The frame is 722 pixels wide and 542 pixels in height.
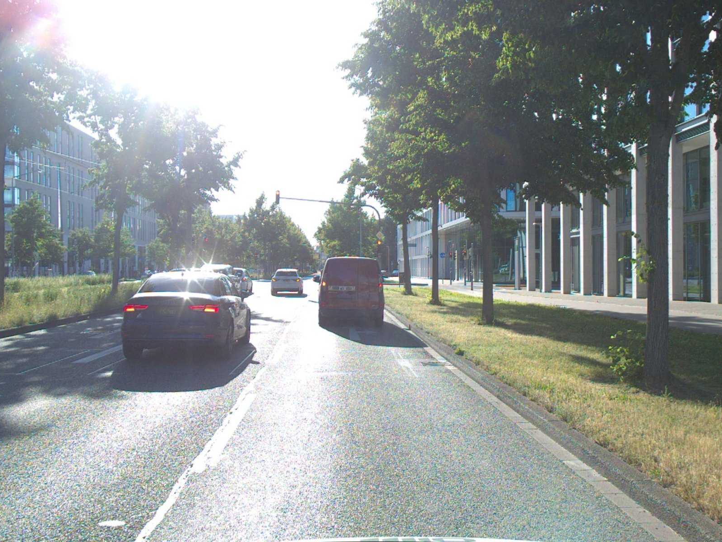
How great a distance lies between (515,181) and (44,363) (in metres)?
12.3

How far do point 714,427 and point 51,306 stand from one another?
1739 centimetres

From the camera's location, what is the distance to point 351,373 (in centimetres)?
1019

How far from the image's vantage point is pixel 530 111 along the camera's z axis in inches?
642

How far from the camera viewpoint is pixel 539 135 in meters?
19.4

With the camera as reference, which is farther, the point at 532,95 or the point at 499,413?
the point at 532,95

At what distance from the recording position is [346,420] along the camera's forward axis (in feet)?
23.1

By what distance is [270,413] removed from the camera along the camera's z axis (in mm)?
7464

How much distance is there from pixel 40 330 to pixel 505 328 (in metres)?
10.4

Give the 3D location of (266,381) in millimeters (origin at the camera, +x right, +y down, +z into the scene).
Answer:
(-1229, 1361, 9468)

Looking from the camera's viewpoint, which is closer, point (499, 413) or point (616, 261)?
point (499, 413)

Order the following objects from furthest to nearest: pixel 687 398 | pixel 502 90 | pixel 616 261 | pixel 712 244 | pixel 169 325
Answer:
pixel 616 261 → pixel 712 244 → pixel 502 90 → pixel 169 325 → pixel 687 398

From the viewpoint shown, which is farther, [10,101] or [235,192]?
[235,192]

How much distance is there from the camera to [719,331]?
1617 centimetres

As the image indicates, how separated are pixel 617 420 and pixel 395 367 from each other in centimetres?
487

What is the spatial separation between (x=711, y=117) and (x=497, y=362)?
448 cm

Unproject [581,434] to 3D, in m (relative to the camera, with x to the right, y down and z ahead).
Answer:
(1.88, 1.33, 6.16)

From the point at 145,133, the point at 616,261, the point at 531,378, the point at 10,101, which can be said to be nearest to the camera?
the point at 531,378

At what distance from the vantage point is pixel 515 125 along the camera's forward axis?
16701mm

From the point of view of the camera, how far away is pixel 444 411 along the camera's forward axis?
7.73 meters

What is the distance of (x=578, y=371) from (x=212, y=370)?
509 cm

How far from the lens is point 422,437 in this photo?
642 centimetres

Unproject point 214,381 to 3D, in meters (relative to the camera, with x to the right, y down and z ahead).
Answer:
(-1.89, 1.36, 9.48)
